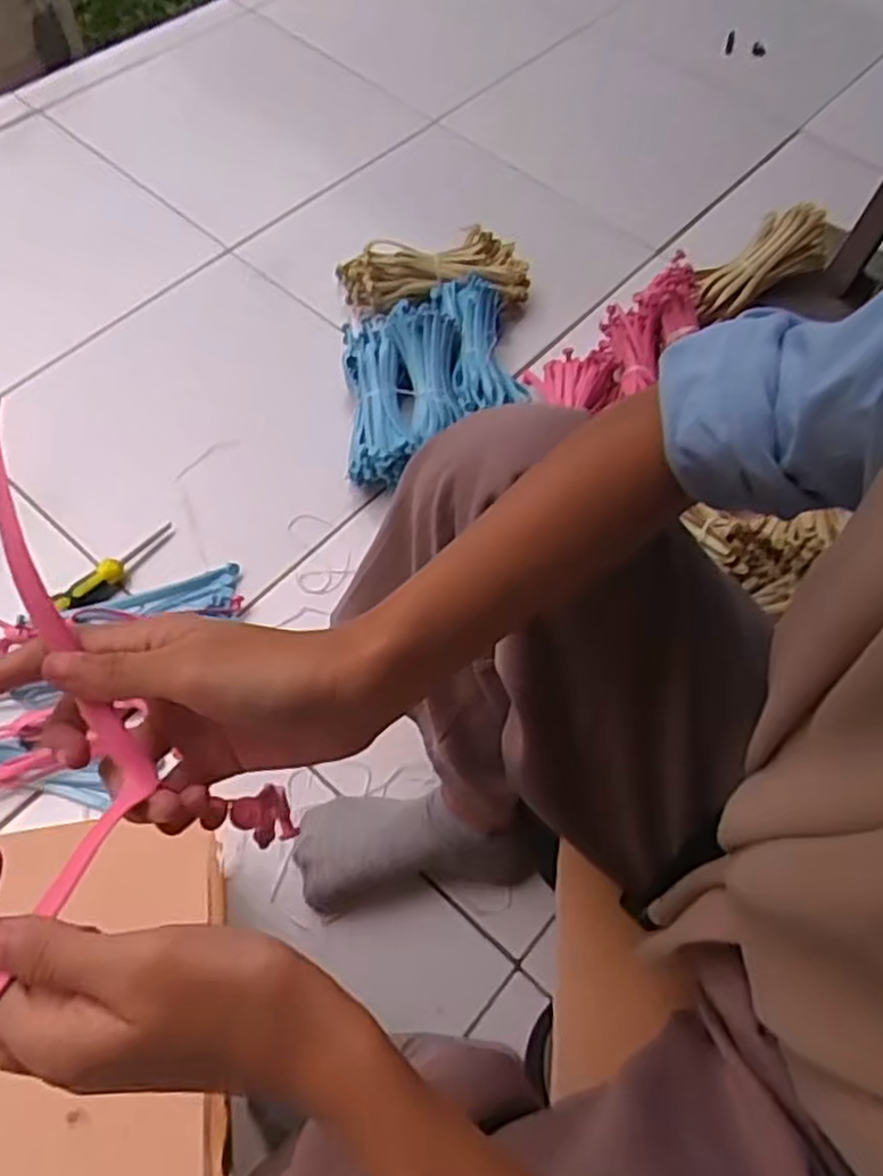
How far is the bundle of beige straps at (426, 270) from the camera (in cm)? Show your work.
Edges: (336, 273), (528, 267)
Real size ≈ 23.2 cm
Size in pixels = √((528 − 336)² + (273 − 267)²) = 192 px
Focal length ≈ 800 px
Depth = focal length × real size ÷ size in pixels = 800 × 23.2 ÷ 192 = 96.7 cm
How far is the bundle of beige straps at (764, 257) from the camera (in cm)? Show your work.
Edges: (698, 296), (829, 223)
Real size ≈ 17.8 cm
Size in pixels = √((829 − 698)² + (296 − 223)²) = 150 px
Depth = focal length × real size ÷ size in pixels = 800 × 17.8 ÷ 150 = 94.9 cm
